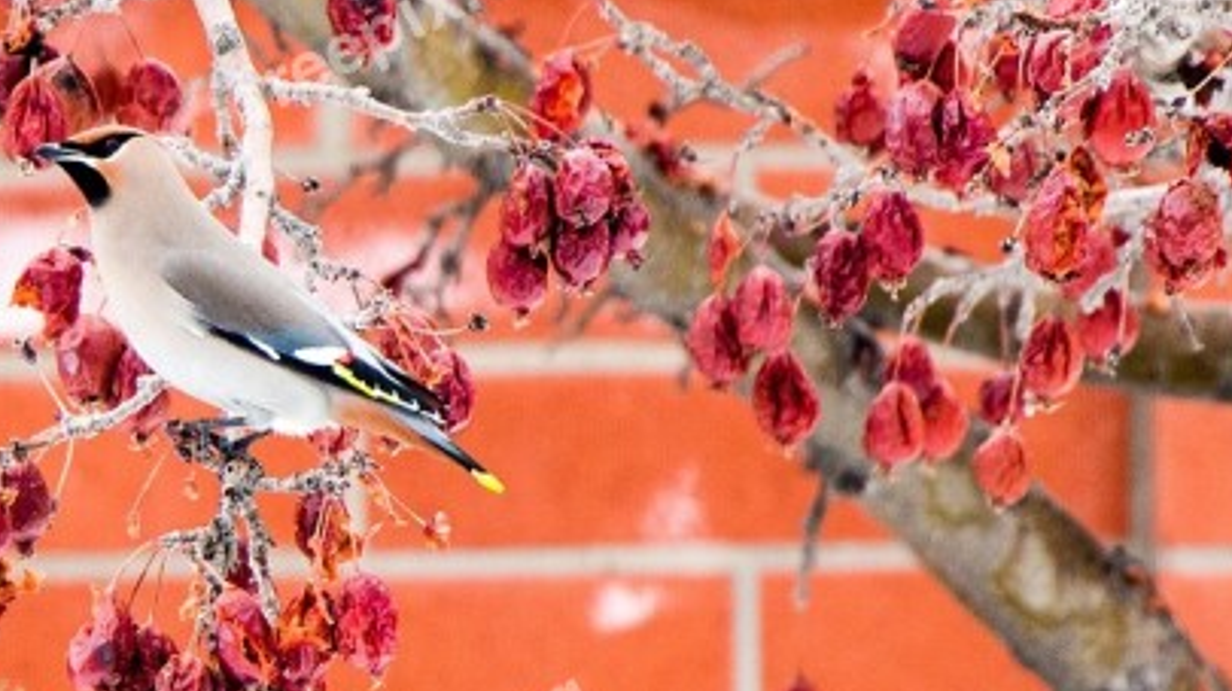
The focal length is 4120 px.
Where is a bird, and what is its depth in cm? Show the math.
Position in the image: (232, 308)
Edge pixels: (38, 150), (500, 491)
Size in pixels = sqrt((500 - 38)**2 + (491 - 150)**2) = 574 px
Actual size ~ 18.4 cm
Depth = focal length * actual size / size in pixels = 4120 * 18.4 / 574 = 132.1 cm
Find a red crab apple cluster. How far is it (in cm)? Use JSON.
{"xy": [244, 662], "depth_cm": 122.7}
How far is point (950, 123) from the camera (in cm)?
146.3
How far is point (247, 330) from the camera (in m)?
1.30
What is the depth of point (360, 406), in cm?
130.7
